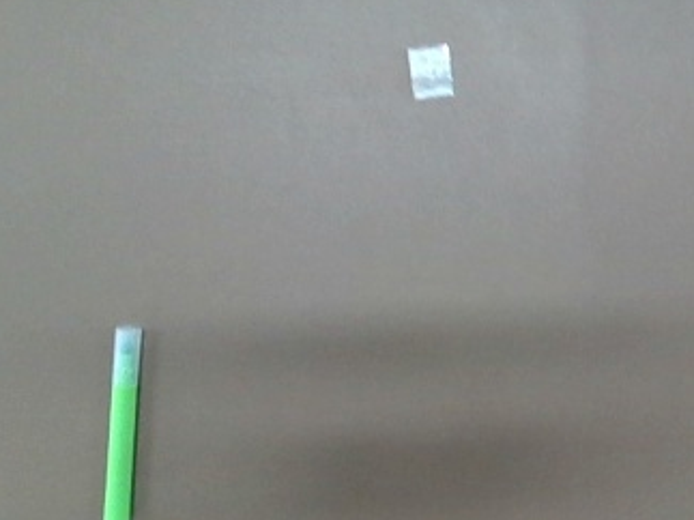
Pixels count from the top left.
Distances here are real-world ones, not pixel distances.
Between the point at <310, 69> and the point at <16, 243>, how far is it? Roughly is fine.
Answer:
211mm
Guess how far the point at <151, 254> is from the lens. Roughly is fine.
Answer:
531mm
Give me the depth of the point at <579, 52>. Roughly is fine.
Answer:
489mm
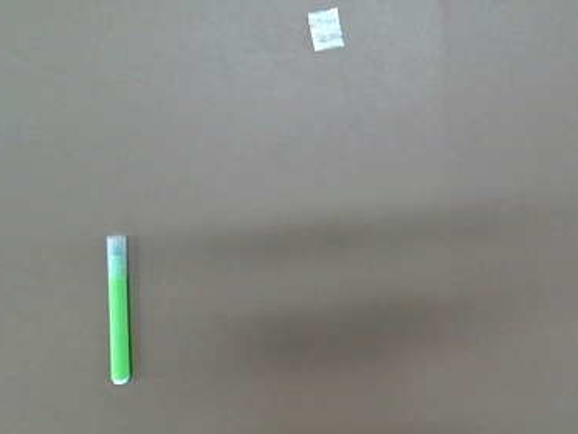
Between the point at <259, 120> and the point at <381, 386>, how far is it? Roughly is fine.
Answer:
256mm
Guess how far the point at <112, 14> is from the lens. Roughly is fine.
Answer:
496mm
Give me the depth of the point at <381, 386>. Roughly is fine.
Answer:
527mm
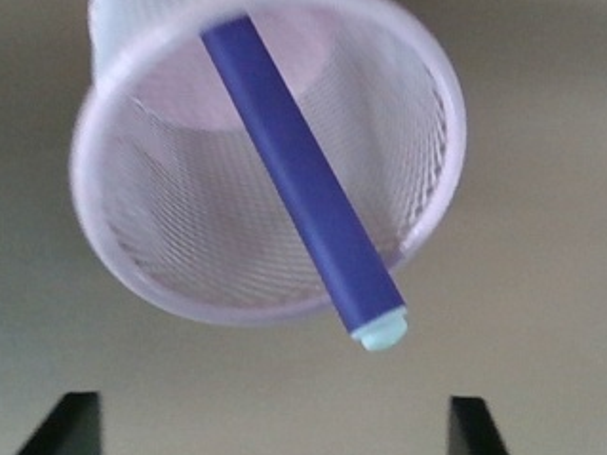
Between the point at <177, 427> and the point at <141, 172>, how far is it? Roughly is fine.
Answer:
177mm
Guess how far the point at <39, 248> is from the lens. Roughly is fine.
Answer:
272mm
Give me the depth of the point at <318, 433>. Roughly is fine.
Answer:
378mm
